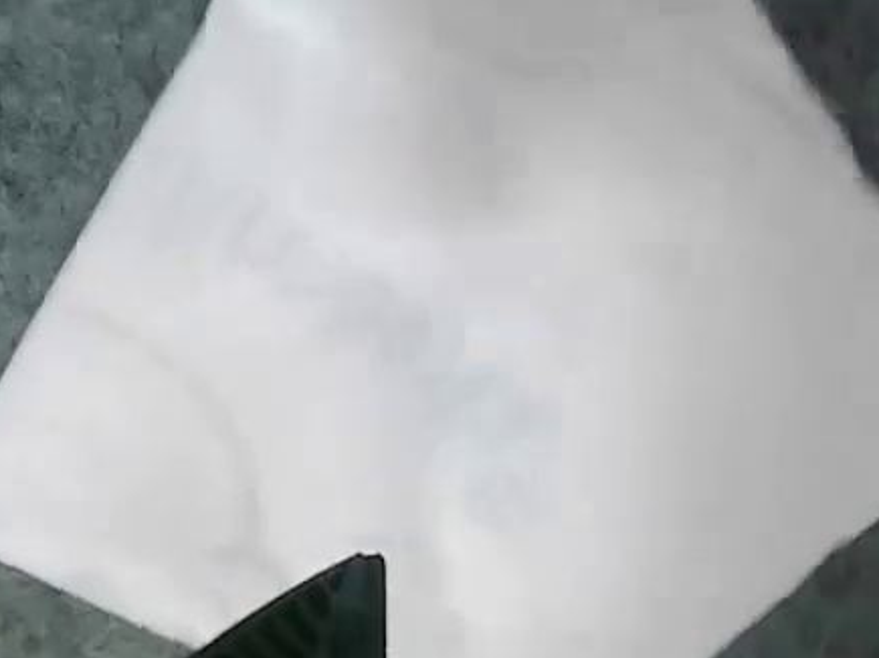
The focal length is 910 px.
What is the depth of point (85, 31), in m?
0.173
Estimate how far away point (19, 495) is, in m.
0.210
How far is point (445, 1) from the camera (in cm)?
16.7
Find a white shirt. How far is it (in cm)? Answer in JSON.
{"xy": [473, 398], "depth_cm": 19.5}
